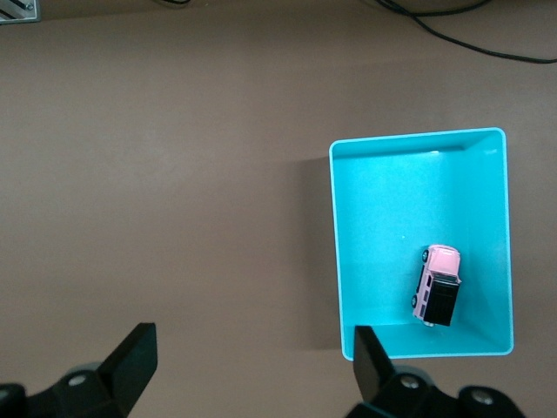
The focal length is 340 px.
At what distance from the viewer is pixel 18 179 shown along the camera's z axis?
0.622 m

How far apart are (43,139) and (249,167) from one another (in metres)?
0.388

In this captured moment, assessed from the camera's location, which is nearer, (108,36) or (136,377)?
(136,377)

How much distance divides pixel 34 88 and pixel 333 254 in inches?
24.39

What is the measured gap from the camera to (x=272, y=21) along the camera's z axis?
0.568 m

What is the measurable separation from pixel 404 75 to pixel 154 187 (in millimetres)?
471

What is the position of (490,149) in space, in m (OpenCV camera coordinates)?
(0.297, -0.086, 0.473)

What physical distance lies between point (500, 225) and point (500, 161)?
0.089 meters

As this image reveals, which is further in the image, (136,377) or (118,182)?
(118,182)

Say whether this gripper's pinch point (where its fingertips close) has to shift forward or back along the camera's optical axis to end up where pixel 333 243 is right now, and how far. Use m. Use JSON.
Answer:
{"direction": "forward", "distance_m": 0.419}

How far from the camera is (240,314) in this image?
1.978ft

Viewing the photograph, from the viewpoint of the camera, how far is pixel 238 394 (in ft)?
2.008

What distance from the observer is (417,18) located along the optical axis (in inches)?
21.55

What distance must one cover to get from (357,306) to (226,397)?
0.293m

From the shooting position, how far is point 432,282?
52.6 centimetres

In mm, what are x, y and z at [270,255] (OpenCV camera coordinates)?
(-18, 79, 592)

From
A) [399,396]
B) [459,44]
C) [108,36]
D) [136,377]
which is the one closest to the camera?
[399,396]

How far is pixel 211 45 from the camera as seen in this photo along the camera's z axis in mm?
579

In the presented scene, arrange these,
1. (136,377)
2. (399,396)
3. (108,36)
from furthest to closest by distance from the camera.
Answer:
1. (108,36)
2. (136,377)
3. (399,396)

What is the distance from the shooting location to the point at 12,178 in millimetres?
623

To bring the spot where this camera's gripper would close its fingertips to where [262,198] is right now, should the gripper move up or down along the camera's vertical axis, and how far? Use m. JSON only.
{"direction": "up", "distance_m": 0.081}

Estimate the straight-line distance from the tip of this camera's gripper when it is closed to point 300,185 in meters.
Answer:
0.432

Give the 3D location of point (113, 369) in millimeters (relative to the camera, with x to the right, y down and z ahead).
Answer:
(-57, 54, 113)

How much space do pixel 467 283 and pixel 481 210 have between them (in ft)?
0.448

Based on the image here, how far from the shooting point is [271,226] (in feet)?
1.934

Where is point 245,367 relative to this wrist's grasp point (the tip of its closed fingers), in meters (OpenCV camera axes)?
(-0.052, 0.226, 0.444)
